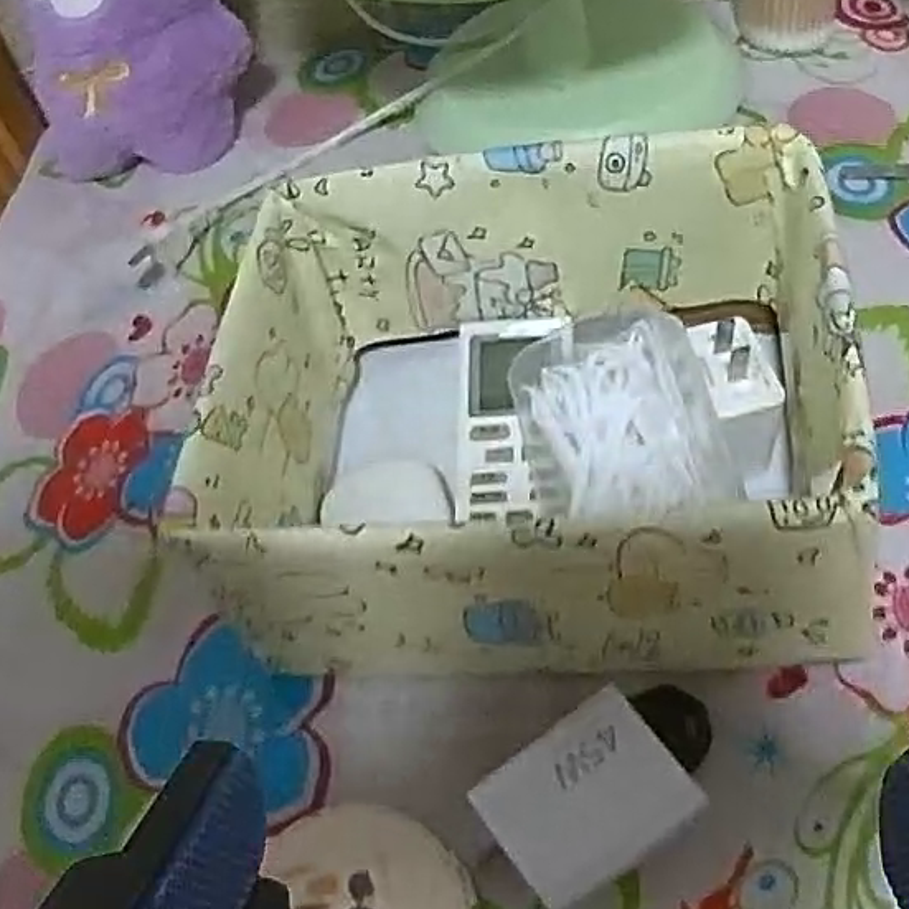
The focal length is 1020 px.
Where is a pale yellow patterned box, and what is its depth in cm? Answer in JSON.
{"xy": [352, 261], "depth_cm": 37.6}
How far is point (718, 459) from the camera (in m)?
0.308
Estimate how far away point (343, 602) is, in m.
0.290
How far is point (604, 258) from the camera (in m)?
0.369
